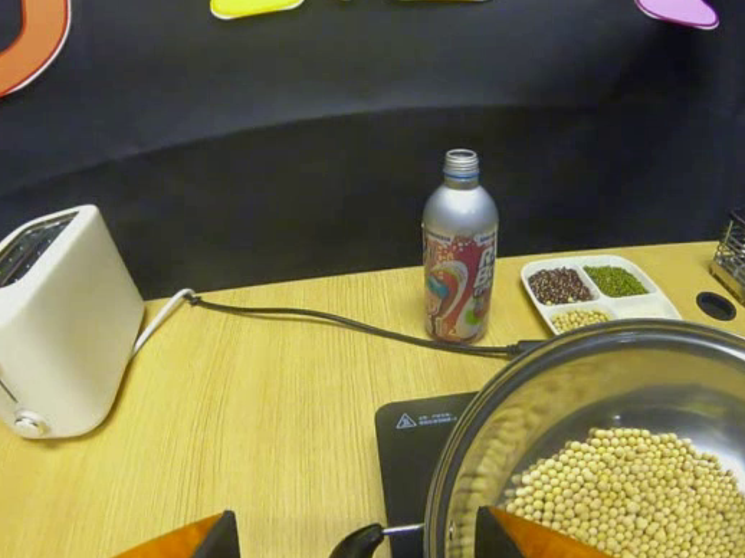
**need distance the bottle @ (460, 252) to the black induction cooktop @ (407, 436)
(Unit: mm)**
Estimated: 165 mm.

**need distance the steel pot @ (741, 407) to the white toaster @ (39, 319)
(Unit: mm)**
Estimated: 501 mm.

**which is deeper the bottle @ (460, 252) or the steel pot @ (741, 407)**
The bottle is the more distant one.

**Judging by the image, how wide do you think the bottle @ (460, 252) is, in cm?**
Roughly 6.0 cm.

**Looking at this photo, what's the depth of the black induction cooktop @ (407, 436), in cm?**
About 28.8 cm from the camera.

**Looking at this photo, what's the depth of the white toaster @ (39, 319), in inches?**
The camera is 11.6 in from the white toaster @ (39, 319).

